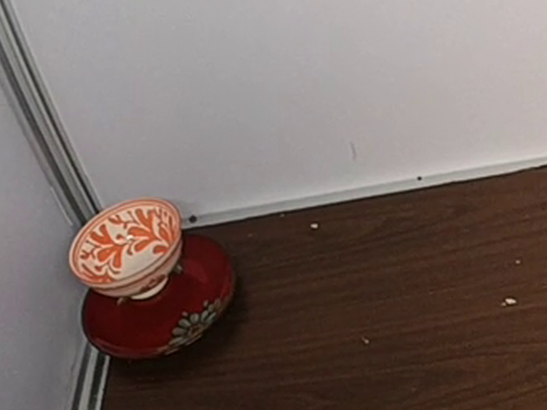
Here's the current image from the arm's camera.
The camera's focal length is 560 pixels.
The depth at the point at (146, 61) is 53.5 cm.
Along the camera's viewing axis, the point at (499, 247) is 48.5 cm out.
The point at (321, 162) appears at a camera distance of 60.1 cm.
Measured from the camera, the point at (192, 48) is 52.6 cm away.
Along the camera's viewing axis, the point at (106, 104) is 56.4 cm out.
The picture puts the point at (174, 58) at a depth of 53.2 cm.
